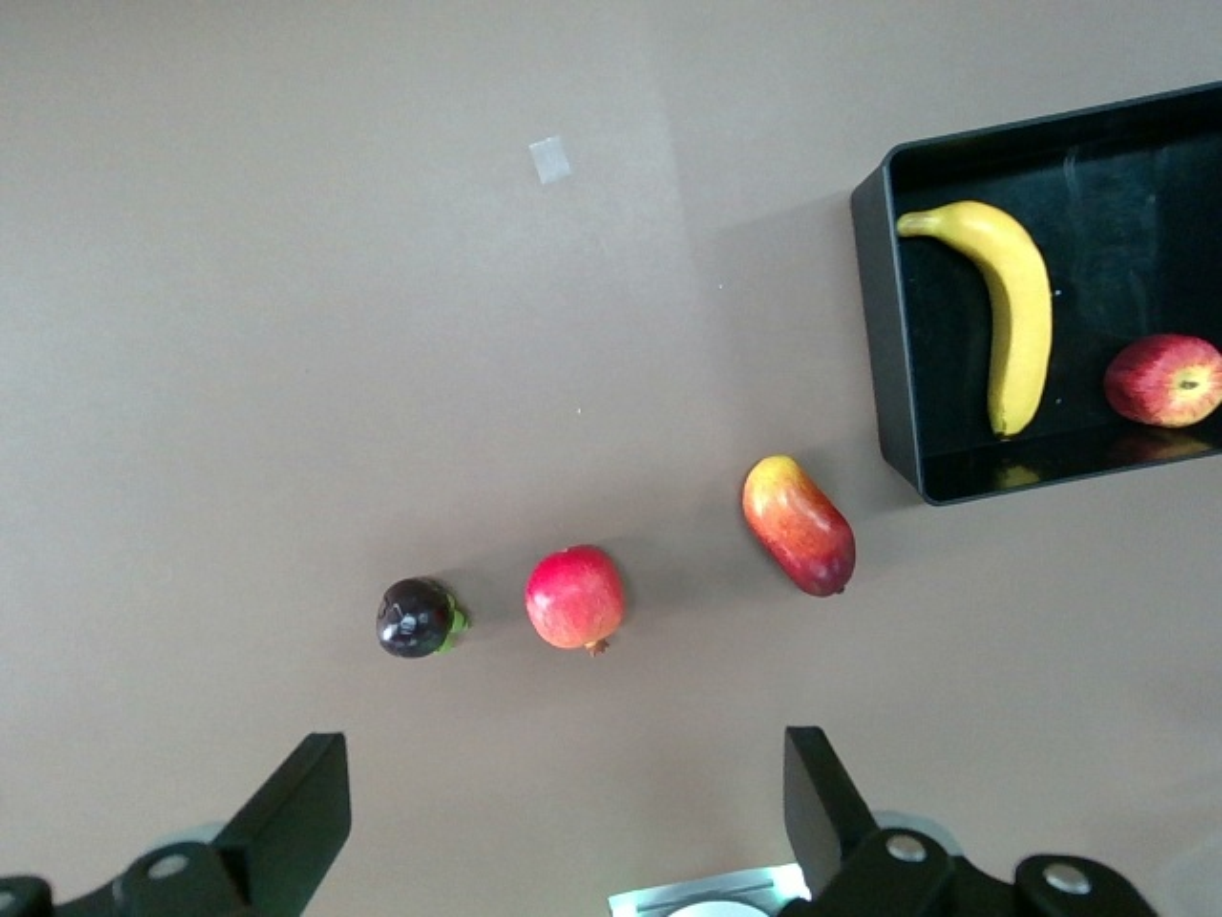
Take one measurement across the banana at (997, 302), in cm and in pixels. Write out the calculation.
Actual size: about 16.5 cm
Edge pixels: (950, 203), (1041, 394)
Size in the image = sqrt((1041 - 950)^2 + (394 - 203)^2) = 212 px
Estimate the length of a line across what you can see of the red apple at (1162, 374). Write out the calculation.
Actual size: about 6.8 cm
Edge pixels: (1162, 335), (1162, 426)
Size in the image = 426 - 335 = 91 px
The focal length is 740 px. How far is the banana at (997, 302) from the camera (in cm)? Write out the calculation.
Distance from the camera = focal length * actual size / size in the image = 740 * 16.5 / 212 = 57.6 cm
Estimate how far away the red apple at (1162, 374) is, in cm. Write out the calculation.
Distance from the camera = focal length * actual size / size in the image = 740 * 6.8 / 91 = 55.3 cm
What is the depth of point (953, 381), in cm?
59.6
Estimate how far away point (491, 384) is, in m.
0.59
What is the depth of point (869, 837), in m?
0.11
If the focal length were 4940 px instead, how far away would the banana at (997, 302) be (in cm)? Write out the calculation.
Distance from the camera = focal length * actual size / size in the image = 4940 * 16.5 / 212 = 384.5 cm
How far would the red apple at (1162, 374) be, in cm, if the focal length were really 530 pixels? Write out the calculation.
Distance from the camera = focal length * actual size / size in the image = 530 * 6.8 / 91 = 39.6 cm
